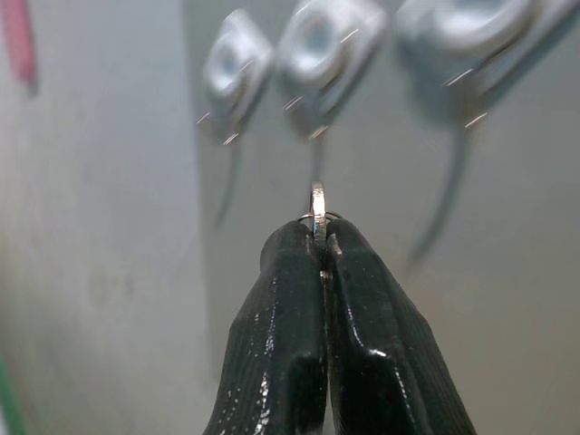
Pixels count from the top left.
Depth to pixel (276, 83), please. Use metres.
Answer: 0.174 metres.
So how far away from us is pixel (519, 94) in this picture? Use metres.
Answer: It's 0.104 metres away.
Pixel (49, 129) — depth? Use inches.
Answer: The camera is 18.3 inches from pixel (49, 129).
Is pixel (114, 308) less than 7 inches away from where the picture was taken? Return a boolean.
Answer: false
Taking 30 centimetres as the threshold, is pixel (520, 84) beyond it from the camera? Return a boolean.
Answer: false
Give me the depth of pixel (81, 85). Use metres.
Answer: The camera is 0.371 metres from pixel (81, 85).
